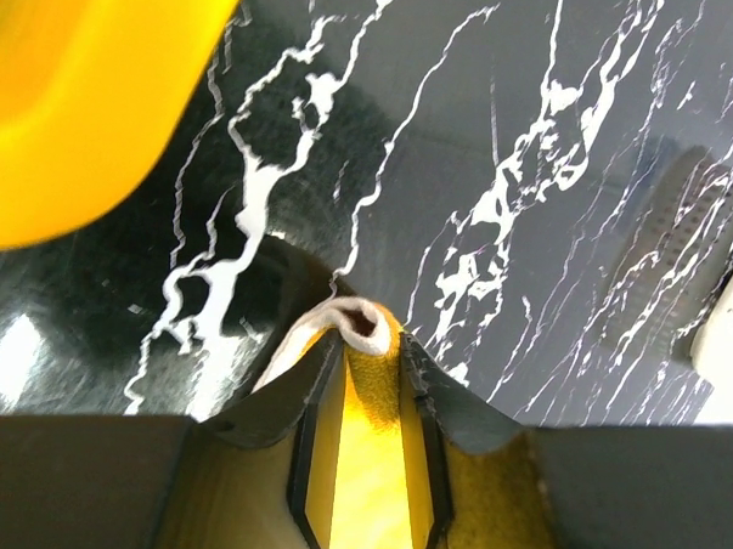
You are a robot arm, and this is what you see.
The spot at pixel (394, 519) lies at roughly 22.0cm from the camera.
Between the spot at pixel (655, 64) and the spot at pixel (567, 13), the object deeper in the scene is the spot at pixel (655, 64).
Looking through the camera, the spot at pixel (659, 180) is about 26.8cm away.
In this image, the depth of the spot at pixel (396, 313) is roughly 18.1cm.
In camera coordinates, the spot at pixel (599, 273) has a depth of 27.0cm.
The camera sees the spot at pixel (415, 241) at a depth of 17.1cm.
